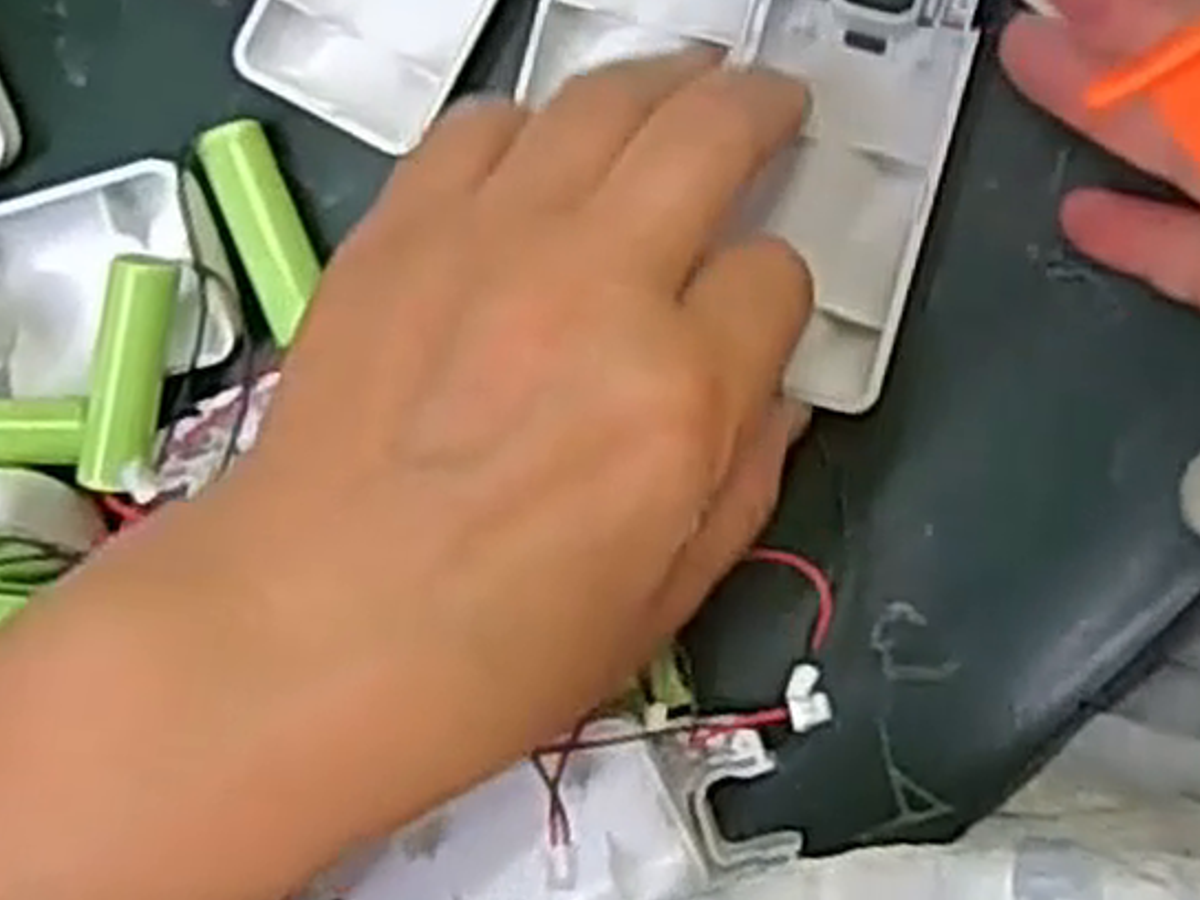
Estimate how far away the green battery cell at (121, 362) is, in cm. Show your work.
Edge pixels: (148, 257), (109, 498)
Real size ≈ 5.2 cm
Size in the image = √((148 − 109)² + (498 − 257)²) = 244 px
Focal length ≈ 1680 px
Depth = focal length × real size / size in the image = 1680 × 5.2 / 244 = 35.8 cm
